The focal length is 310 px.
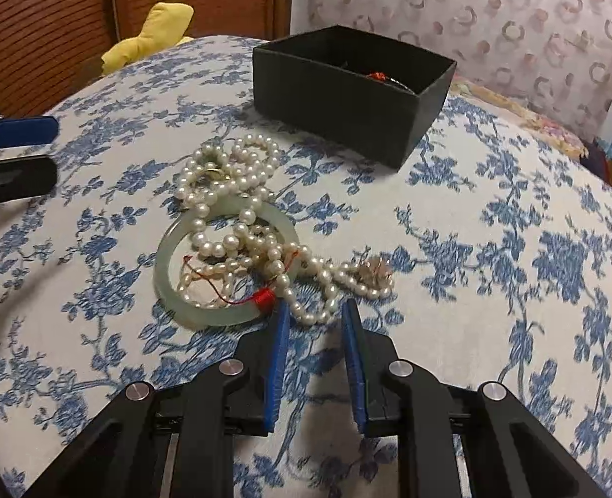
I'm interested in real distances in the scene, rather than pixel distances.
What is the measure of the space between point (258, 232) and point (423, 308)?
90 millimetres

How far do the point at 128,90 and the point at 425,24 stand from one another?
1965mm

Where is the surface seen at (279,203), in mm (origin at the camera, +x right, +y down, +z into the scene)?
(-15, -25, 173)

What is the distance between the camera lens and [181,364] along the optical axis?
0.116 meters

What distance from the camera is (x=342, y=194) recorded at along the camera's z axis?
18.0 cm

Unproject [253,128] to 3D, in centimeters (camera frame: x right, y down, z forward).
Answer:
(-4.1, -9.1, 22.0)

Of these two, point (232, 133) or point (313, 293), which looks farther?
point (232, 133)

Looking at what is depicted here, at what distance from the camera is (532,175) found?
21.2cm

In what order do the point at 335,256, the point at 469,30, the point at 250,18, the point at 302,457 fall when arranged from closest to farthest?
1. the point at 302,457
2. the point at 335,256
3. the point at 250,18
4. the point at 469,30

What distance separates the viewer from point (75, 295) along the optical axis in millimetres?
129

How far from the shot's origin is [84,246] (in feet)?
0.482

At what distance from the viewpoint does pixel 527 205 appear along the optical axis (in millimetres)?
188

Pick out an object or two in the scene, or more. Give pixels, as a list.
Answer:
- red thread knot (263, 298)
- bangle (167, 291)

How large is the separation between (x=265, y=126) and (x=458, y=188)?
0.150 m

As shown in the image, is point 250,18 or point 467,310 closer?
point 467,310

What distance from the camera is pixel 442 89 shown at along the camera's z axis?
0.204 meters

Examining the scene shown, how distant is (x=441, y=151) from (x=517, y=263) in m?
0.109

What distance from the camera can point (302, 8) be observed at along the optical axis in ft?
5.785
